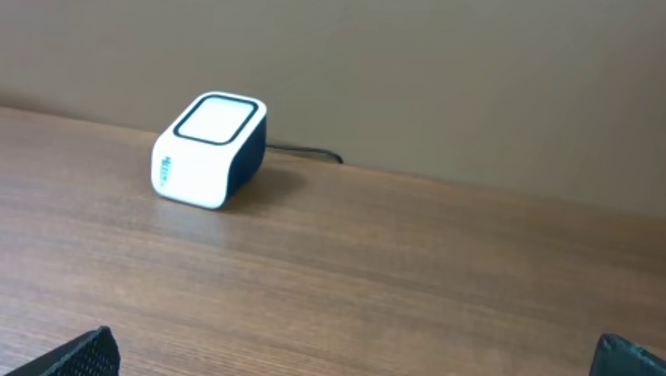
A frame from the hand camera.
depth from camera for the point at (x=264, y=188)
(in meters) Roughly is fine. Approximately 0.57 m
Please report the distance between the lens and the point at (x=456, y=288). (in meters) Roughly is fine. Approximately 0.43 m
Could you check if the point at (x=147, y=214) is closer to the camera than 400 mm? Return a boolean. False
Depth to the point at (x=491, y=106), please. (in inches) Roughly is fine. Approximately 23 in
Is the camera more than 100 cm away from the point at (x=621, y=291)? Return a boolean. False
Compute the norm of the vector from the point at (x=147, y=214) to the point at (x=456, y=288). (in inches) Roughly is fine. Approximately 12 in
